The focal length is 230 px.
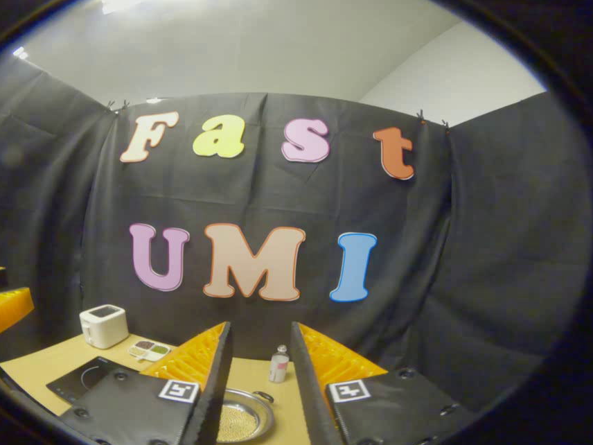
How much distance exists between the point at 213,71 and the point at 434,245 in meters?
1.691

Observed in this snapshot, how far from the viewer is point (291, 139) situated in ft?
2.014

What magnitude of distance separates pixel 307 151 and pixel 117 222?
643 millimetres

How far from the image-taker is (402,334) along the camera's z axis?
599 millimetres

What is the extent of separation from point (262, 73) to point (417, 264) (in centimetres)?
150.6

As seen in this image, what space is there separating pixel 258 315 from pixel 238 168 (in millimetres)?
467

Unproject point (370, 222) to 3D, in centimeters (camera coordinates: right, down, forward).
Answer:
(21.3, 0.0, 61.5)

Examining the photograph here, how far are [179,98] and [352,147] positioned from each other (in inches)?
24.79

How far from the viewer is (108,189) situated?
0.541 meters

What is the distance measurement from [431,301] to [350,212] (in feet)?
1.448

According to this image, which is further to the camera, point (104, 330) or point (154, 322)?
point (154, 322)

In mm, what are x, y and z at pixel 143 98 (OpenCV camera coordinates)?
(-1247, -1248, 1284)

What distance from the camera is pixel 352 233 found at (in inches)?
23.88

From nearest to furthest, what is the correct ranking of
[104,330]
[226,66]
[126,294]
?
[104,330], [126,294], [226,66]

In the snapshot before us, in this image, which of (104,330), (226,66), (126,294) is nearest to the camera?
(104,330)

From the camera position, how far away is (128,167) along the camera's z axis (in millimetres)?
558

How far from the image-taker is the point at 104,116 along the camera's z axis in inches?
21.55

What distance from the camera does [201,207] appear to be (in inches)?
22.43

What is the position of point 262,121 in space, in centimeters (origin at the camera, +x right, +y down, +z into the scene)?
(-9.5, -35.5, 61.8)

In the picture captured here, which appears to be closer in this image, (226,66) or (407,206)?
(407,206)

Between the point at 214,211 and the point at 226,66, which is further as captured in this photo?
the point at 226,66

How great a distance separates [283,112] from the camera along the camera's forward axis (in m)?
0.626

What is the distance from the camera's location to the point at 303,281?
1.905ft
